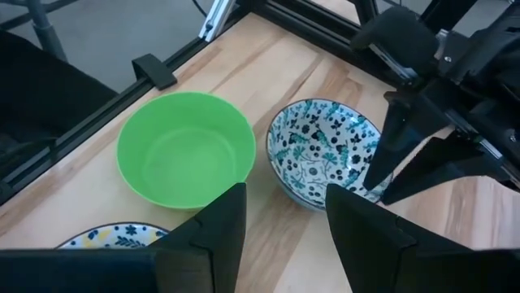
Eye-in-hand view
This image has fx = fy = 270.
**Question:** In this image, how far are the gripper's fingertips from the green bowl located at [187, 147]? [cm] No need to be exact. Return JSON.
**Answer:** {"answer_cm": 19}

